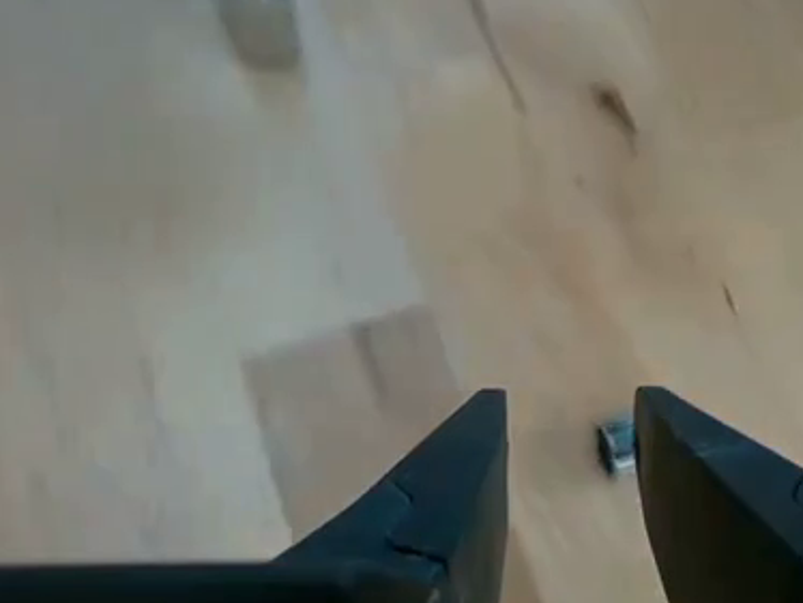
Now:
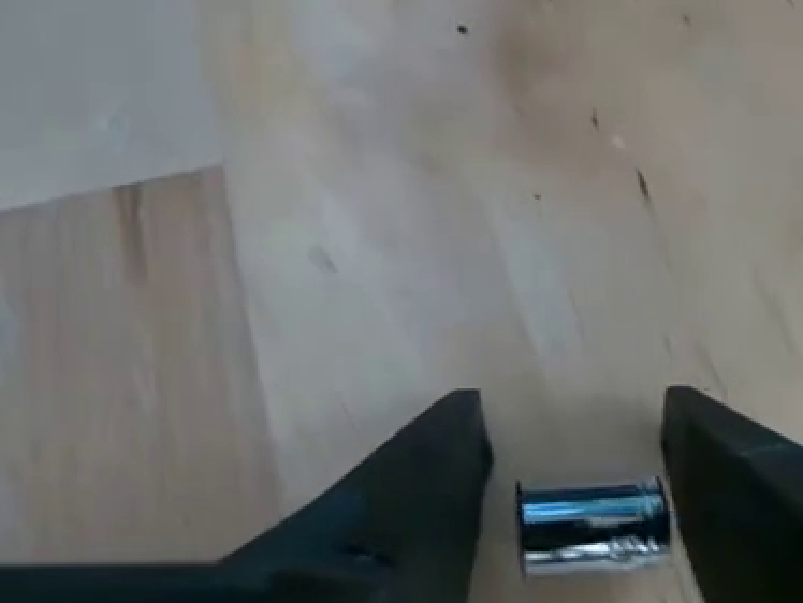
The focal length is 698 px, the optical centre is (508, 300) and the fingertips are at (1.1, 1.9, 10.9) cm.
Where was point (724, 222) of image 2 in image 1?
[784, 323]
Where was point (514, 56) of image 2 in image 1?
[619, 201]
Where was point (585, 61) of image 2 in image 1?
[668, 199]
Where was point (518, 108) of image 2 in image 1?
[627, 242]
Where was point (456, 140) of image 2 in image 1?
[590, 270]
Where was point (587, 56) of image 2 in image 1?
[669, 195]
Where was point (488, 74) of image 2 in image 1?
[602, 216]
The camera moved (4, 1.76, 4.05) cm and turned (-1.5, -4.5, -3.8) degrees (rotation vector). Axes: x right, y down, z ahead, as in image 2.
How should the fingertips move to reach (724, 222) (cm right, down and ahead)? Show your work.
In image 1: (784, 323)
Lens distortion: small
Corrected for the turn = (784, 323) rotated by (1.5, 4.5, 3.8) degrees = (848, 326)
Shift in x = 848 - 724 = 124 px
Pixels from centre = 848 - 508 = 340 px
Depth = (focal length × move right - pixels from centre × move ahead) / shift = (698 × 4 - 340 × 4.05) / 124 = (2792 - 1377) / 124 = 1415 / 124 = 11.4 cm
Right of the camera = (x - centre x) × depth / focal length = (724 - 508) × 11.4 / 698 = 3.5 cm
Down from the camera = (y - centre y) × depth / focal length = (222 - 300) × 11.4 / 698 = -1.3 cm
From the fingertips = (right, down, depth) - fingertips = (3.5, -1.3, 11.4) - (1.1, 1.9, 10.9) = (2.4, -3.2, 0.5) cm
Between the fingers? no
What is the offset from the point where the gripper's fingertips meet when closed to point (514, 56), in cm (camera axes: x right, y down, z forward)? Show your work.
In image 1: (619, 201)
Lens distortion: small
Corrected for the turn = (619, 201) rotated by (1.5, 4.5, 3.8) degrees = (684, 190)
Shift in x = 684 - 514 = 170 px
Pixels from centre = 684 - 508 = 176 px
Depth = (focal length × move right - pixels from centre × move ahead) / shift = (698 × 4 - 176 × 4.05) / 170 = (2792 - 712.8) / 170 = 2079.2 / 170 = 12.2 cm
Right of the camera = (x - centre x) × depth / focal length = (514 - 508) × 12.2 / 698 = 0.1 cm
Down from the camera = (y - centre y) × depth / focal length = (56 - 300) × 12.2 / 698 = -4.3 cm
From the fingertips = (right, down, depth) - fingertips = (0.1, -4.3, 12.2) - (1.1, 1.9, 10.9) = (-1.0, -6.2, 1.3) cm
Between the fingers? no
